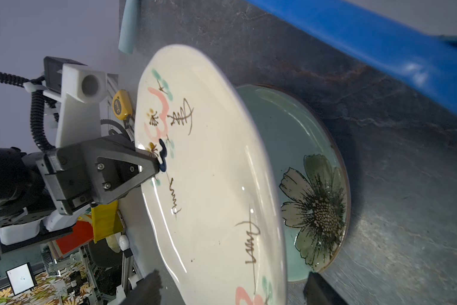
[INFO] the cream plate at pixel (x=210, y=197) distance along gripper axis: 6.4 cm.
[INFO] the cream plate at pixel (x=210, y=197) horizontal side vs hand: Left.
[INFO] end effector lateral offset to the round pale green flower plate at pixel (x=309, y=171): 7.1 cm to the right.
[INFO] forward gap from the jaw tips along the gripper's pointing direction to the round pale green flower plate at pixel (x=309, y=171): 9.8 cm.
